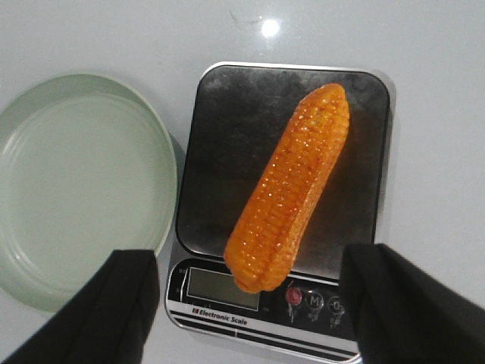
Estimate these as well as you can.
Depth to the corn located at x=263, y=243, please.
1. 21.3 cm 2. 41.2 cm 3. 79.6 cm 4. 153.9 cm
1
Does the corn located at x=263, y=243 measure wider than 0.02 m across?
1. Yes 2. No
1
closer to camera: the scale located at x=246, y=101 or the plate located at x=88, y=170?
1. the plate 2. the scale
2
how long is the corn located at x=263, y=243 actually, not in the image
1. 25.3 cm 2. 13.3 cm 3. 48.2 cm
2
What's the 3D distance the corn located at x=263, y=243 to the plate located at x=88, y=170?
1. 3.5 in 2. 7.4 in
2
